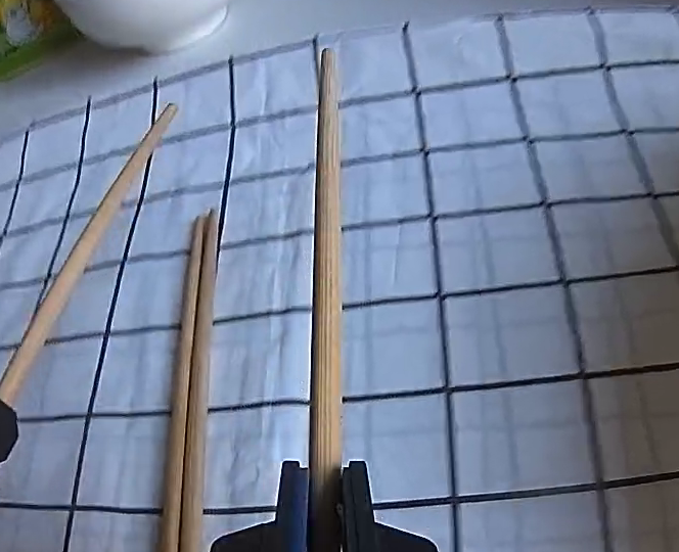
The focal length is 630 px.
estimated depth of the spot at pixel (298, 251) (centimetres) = 26.2
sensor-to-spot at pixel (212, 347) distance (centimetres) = 24.4
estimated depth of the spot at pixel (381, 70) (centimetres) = 30.3
